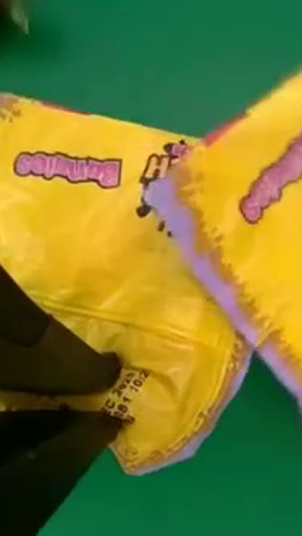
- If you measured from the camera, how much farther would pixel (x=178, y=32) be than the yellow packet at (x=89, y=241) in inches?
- 1.6 in, approximately.
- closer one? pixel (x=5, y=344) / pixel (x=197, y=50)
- It's pixel (x=5, y=344).
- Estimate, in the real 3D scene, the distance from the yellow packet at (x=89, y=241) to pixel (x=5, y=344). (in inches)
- Approximately 2.2 in.
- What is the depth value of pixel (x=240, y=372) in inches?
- Depth: 4.2 in.
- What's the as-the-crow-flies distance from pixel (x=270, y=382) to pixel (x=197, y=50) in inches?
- Around 3.8 in.
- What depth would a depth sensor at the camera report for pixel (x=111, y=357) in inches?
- 4.0 in from the camera.
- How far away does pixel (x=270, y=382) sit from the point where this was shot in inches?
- Maybe 5.8 in.
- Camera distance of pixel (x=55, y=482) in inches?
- Around 2.9 in.
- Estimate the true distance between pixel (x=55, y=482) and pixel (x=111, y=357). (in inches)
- Approximately 1.3 in.
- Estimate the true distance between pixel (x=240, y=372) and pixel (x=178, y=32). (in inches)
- Around 4.0 in, point to point.
